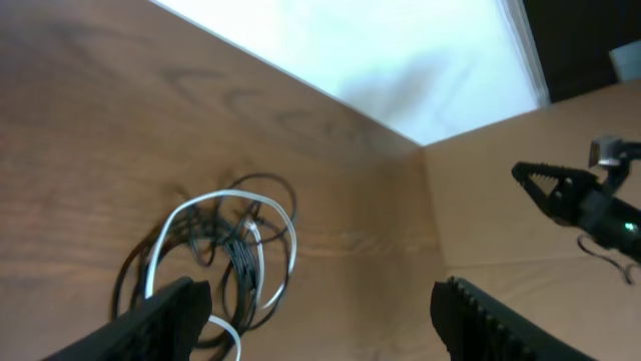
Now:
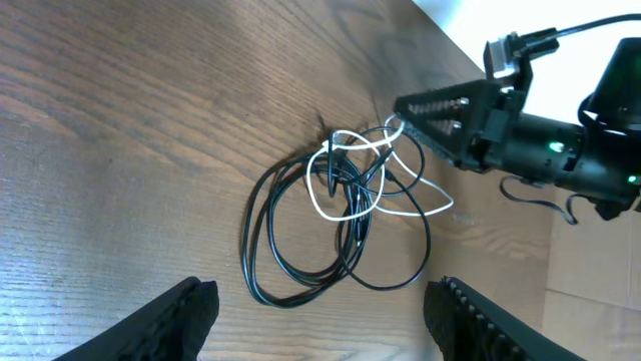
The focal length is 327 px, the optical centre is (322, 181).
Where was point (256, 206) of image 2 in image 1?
[124, 295]
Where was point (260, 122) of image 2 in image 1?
[109, 209]
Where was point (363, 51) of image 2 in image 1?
[209, 111]
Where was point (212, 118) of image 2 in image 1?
[45, 222]
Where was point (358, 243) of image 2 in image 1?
[251, 293]
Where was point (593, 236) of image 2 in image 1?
[465, 212]
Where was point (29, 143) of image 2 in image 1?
out of view
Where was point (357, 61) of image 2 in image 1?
[205, 122]
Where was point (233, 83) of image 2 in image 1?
[65, 179]
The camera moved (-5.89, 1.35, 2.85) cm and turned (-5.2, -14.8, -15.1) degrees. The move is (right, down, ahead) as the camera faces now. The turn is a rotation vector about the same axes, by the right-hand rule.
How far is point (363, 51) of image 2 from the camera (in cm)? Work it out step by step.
Same point in image 1: (209, 111)
Lens distortion: small
Without the rotation = (209, 111) rotated by (5.2, 14.8, 15.1) degrees = (320, 68)
Shift in x = 320 - 363 = -43 px
Pixels from centre = 320 - 322 = -2 px
Depth = (focal length * move right - pixels from centre * move ahead) / shift = (327 * (-5.89) - (-2) * 2.85) / (-43) = (-1926.03 - (-5.7)) / (-43) = -1920.33 / (-43) = 44.7 cm
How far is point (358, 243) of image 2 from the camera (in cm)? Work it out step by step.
Same point in image 1: (251, 293)
Lens distortion: small
Without the rotation = (251, 293) rotated by (5.2, 14.8, 15.1) degrees = (315, 248)
Shift in x = 315 - 358 = -43 px
Pixels from centre = 315 - 322 = -7 px
Depth = (focal length * move right - pixels from centre * move ahead) / shift = (327 * (-5.89) - (-7) * 2.85) / (-43) = (-1926.03 - (-19.95)) / (-43) = -1906.08 / (-43) = 44.3 cm
